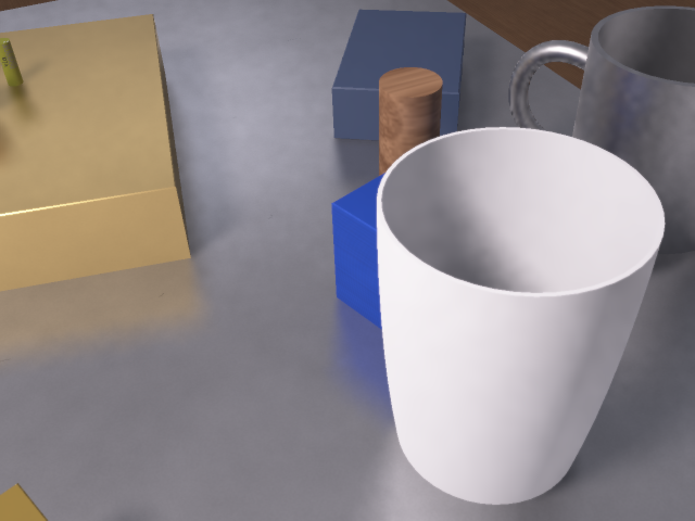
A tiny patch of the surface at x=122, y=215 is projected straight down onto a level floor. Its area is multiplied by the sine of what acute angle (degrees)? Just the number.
0

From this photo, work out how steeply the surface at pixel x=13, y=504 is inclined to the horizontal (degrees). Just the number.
0

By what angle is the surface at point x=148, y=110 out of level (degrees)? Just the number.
0

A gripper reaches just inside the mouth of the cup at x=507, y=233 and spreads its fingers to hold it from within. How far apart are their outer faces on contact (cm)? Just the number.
7.9

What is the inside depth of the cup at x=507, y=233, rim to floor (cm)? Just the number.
9.7

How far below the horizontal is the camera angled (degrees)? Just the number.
41

